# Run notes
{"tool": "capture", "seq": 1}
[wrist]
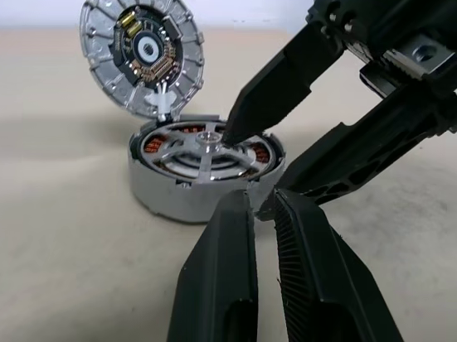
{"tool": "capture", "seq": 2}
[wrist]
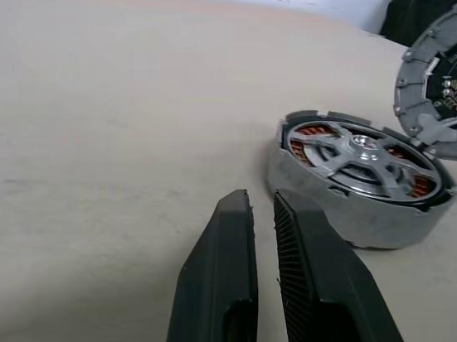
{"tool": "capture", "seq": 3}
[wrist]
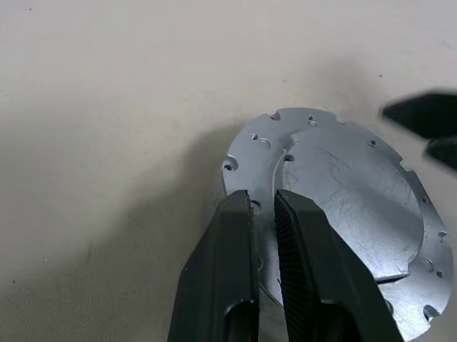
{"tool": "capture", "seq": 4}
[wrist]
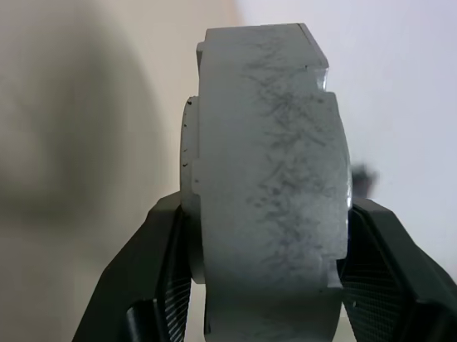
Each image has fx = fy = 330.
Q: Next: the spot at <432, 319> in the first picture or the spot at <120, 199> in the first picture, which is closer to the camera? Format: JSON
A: {"answer": "spot at <432, 319> in the first picture"}
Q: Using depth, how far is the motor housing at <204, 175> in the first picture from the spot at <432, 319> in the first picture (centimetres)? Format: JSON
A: {"answer_cm": 12.2}
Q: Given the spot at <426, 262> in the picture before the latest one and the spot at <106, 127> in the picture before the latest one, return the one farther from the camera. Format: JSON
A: {"answer": "spot at <106, 127> in the picture before the latest one"}
